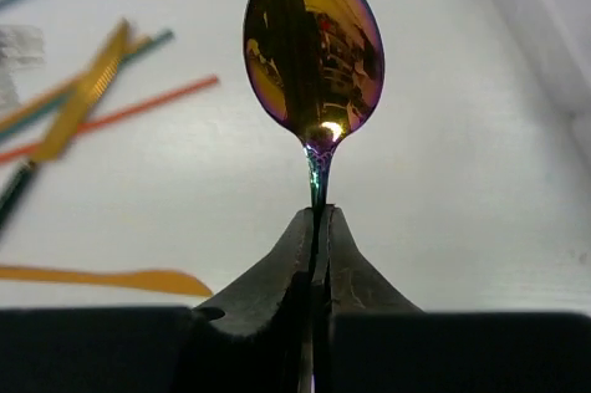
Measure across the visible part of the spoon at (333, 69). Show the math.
Physical span: about 3.2 cm
Endpoints: (261, 104), (381, 46)
Span in the image = sqrt((381 - 261)^2 + (104 - 46)^2) = 133 px
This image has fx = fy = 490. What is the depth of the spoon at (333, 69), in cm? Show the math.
Distance = focal length * physical span / span in the image = 490 * 3.2 / 133 = 11.8 cm
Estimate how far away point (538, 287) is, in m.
0.260
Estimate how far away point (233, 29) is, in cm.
29.2
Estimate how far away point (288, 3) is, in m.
0.105
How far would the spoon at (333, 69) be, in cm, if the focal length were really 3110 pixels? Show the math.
Distance = focal length * physical span / span in the image = 3110 * 3.2 / 133 = 74.8 cm
